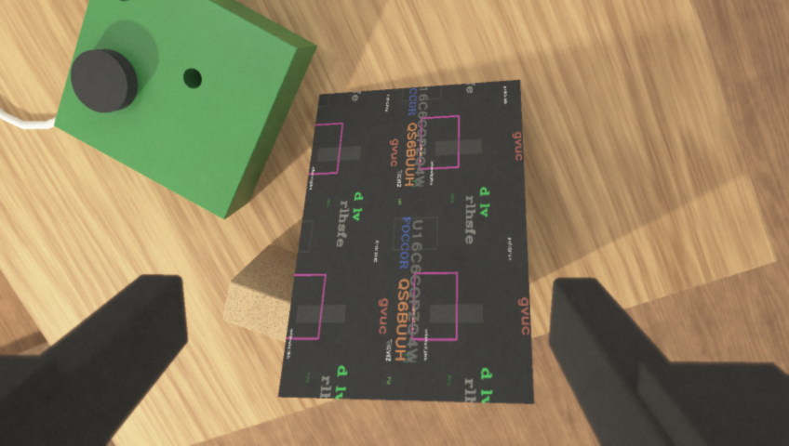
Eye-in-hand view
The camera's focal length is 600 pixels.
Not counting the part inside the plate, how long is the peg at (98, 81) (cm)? 1.1
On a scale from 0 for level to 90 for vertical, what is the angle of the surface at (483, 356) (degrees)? 44
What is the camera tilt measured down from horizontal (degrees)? 69
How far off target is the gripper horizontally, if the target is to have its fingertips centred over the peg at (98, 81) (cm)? 19.9
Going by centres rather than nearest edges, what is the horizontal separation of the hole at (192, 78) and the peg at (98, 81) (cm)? 5.2
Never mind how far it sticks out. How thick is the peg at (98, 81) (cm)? 3.5
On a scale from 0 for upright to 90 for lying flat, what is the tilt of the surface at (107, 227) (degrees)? 90
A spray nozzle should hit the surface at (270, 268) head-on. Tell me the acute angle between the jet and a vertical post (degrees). 90
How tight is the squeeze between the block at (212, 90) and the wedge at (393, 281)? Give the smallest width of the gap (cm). 1.3
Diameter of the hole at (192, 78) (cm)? 1.2
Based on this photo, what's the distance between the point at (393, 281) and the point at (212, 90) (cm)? 15.2
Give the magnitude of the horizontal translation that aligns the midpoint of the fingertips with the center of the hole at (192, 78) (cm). 14.9
